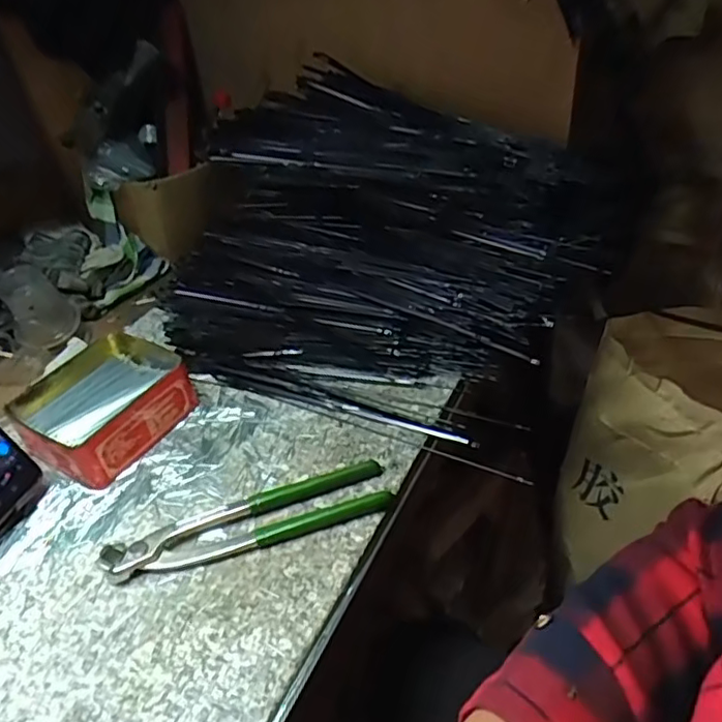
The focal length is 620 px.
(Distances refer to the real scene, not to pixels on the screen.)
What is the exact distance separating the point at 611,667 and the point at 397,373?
303 mm

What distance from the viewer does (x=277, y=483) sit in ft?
1.583

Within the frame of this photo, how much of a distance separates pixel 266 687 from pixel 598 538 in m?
0.539

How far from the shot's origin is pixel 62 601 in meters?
0.419

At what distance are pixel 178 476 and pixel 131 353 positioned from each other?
0.158 meters

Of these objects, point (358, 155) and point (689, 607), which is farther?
point (358, 155)

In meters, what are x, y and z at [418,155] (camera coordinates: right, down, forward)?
(0.057, -0.203, 0.619)

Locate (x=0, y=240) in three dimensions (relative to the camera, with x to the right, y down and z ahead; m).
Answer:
(-0.455, -0.152, 0.785)

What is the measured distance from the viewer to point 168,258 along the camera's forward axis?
83.0 centimetres

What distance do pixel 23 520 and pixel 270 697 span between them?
0.804ft

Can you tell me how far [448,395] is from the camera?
54.0cm

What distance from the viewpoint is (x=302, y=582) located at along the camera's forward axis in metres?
0.412

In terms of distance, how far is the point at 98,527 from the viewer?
46.8 cm

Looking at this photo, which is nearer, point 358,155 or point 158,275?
point 358,155

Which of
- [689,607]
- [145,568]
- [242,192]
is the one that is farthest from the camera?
[242,192]

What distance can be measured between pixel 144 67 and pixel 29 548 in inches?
22.77

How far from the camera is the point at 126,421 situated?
0.495m

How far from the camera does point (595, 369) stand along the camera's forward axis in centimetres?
71.3

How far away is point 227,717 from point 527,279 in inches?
16.24

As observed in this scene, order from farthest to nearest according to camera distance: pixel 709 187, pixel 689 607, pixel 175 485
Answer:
pixel 709 187 > pixel 175 485 > pixel 689 607

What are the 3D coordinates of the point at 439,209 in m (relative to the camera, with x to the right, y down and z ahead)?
(0.076, -0.148, 0.608)

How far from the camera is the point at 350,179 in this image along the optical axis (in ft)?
2.159

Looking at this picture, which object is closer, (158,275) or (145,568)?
(145,568)
